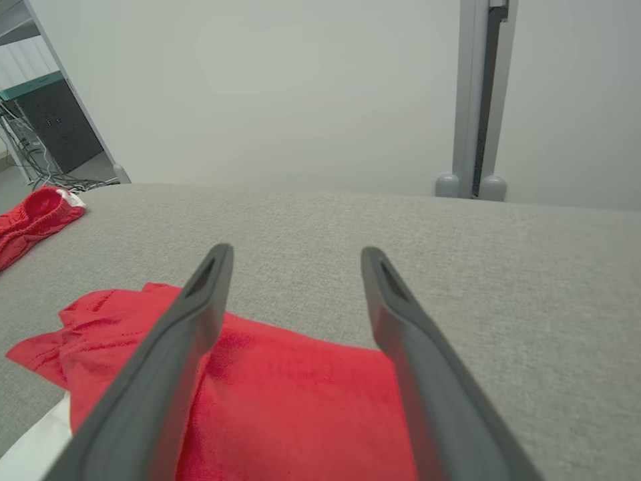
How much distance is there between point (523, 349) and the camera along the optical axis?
17.4cm

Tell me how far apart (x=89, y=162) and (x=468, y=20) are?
2.141 m

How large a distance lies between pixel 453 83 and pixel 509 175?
6.86 inches

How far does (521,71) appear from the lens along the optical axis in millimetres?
445

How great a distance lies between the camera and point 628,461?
12.9 cm

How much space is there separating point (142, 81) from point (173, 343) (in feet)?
2.832

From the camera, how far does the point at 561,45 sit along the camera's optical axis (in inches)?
16.17

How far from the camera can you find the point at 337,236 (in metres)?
0.282

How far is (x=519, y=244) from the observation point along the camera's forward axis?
9.59 inches

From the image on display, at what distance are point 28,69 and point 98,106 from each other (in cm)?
240.4

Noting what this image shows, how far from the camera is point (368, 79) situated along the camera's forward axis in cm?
53.1

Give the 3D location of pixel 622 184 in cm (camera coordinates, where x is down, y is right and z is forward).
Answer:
(-8.0, 43.3, 47.7)

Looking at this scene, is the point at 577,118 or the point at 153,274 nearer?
the point at 153,274

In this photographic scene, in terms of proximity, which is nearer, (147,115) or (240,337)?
(240,337)

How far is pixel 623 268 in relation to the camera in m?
0.212

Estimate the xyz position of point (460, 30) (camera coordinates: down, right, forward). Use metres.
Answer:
(-0.286, 0.190, 0.445)

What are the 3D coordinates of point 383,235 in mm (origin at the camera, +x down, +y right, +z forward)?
(-5, 52, 275)

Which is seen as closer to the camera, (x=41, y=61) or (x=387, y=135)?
(x=387, y=135)

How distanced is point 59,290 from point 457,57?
1.848 feet

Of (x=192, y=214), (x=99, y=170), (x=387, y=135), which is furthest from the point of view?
(x=99, y=170)

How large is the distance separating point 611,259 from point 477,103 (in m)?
0.356

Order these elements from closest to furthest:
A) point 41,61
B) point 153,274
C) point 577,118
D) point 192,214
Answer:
point 153,274, point 192,214, point 577,118, point 41,61

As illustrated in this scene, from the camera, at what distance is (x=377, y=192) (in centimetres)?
64.9
